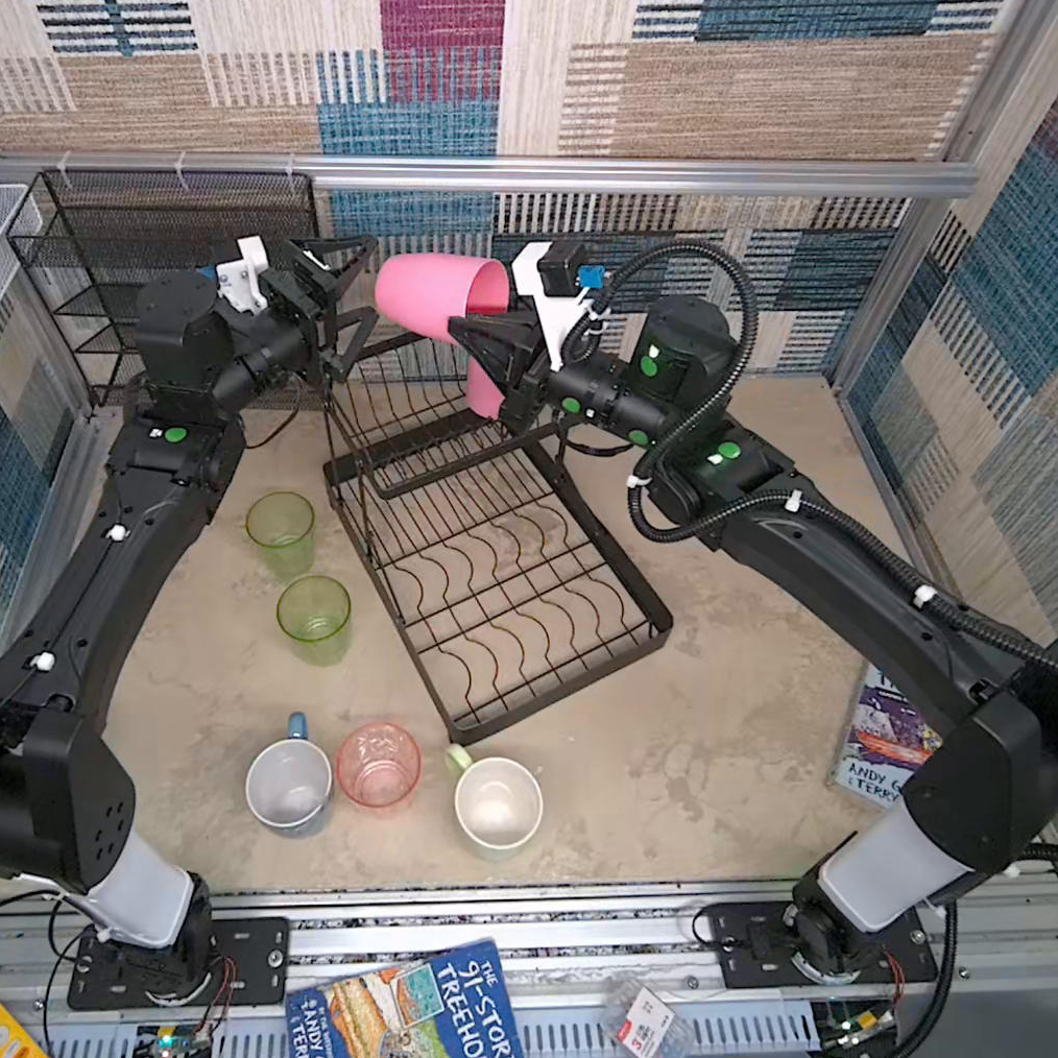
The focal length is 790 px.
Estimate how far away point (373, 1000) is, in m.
0.709
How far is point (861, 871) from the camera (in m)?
0.612
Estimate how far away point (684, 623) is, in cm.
98.1
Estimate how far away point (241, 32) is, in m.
0.854
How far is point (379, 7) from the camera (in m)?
0.834
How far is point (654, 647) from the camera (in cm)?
94.0
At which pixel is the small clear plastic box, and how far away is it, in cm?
(642, 1022), 69.9 cm
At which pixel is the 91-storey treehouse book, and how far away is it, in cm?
(443, 1007), 70.3 cm
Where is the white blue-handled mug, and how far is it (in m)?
(288, 780), 0.829 m
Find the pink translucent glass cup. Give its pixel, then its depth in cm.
(379, 763), 86.2 cm
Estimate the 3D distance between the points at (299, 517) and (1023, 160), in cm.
92.5
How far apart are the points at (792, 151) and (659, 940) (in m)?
0.911
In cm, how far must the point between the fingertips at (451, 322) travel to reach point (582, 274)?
14.4
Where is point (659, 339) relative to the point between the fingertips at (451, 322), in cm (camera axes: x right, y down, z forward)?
13.8, 3.5, -13.6
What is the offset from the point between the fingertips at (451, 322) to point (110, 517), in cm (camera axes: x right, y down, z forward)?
-23.2, 15.5, -14.0
